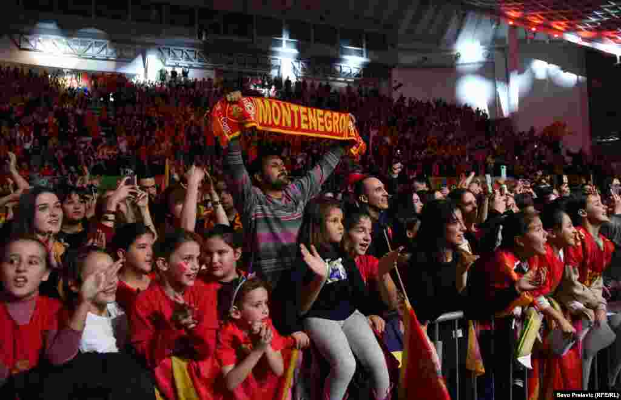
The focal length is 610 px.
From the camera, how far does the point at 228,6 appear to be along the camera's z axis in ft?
72.5

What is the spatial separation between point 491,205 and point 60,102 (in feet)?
36.7

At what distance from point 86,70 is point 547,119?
1749cm

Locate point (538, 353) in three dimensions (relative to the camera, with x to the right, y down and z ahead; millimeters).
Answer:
(1487, 1004, 3955)

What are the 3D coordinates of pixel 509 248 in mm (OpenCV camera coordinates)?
(1294, 317, 3934)

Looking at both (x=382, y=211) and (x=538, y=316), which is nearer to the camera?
(x=538, y=316)

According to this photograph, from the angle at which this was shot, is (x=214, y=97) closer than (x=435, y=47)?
Yes

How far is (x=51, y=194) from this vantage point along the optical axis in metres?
3.44

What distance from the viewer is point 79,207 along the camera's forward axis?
4195 millimetres

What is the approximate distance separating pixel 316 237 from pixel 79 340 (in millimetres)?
1329

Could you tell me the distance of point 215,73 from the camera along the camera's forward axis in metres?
22.1

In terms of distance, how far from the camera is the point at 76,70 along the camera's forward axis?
19875 mm

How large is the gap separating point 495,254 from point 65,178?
18.0 feet

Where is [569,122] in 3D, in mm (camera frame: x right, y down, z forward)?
(10298, -3078, 24109)

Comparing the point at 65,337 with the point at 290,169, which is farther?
the point at 290,169

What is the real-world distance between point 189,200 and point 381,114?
15685 millimetres

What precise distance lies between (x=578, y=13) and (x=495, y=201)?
12.8m

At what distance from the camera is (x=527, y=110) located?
2444cm

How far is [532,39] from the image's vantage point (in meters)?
24.7

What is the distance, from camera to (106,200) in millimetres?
3908

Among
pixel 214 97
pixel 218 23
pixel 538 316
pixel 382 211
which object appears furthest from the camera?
pixel 218 23

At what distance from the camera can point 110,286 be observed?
8.32ft

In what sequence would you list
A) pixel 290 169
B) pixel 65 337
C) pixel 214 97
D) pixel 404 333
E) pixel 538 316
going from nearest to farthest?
1. pixel 65 337
2. pixel 404 333
3. pixel 538 316
4. pixel 290 169
5. pixel 214 97
